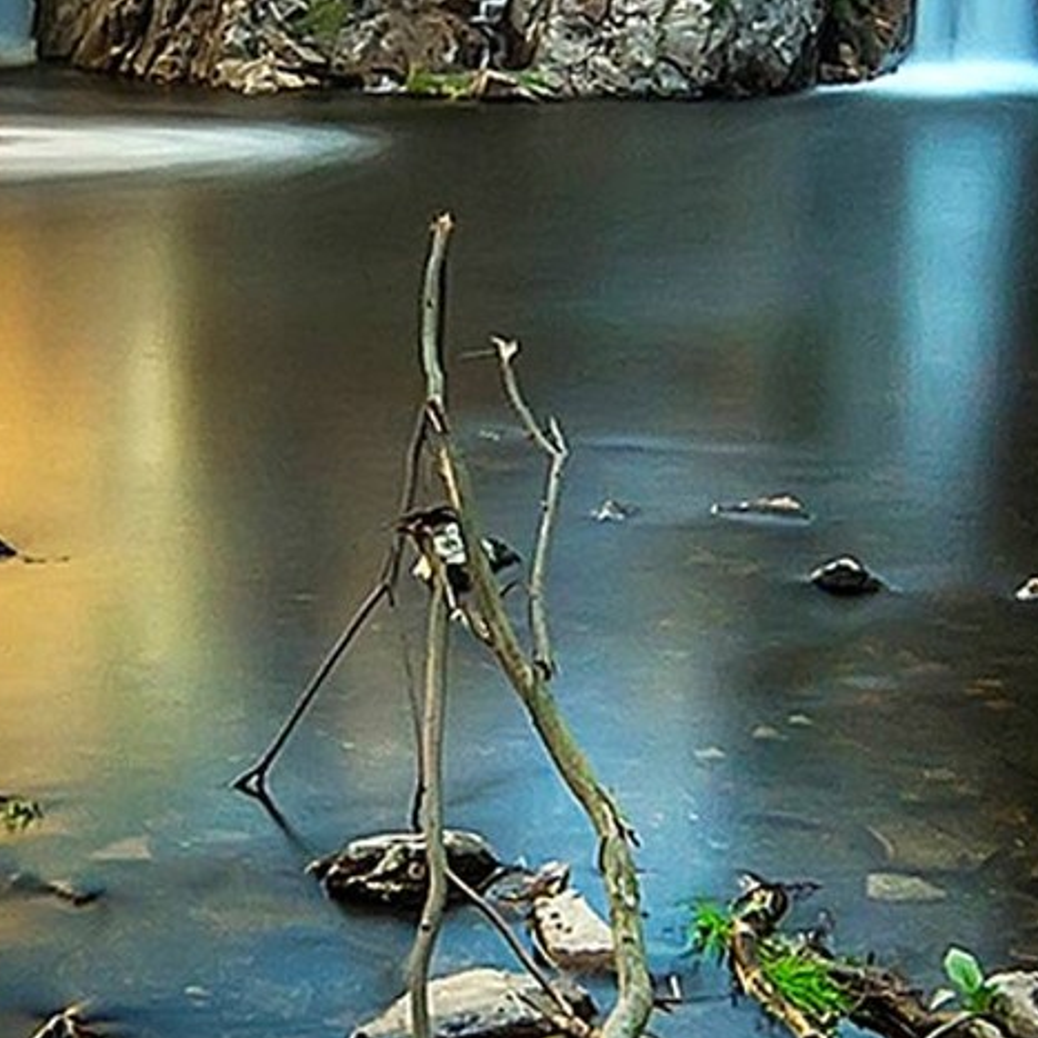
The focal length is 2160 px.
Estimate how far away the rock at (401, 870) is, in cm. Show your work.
Opposite edges: (308, 872), (502, 872)
True size ≈ 32.8 cm
Size in pixels = 502 - 308 = 194 px
Distance = focal length × true size / size in pixels = 2160 × 32.8 / 194 = 365.2 cm
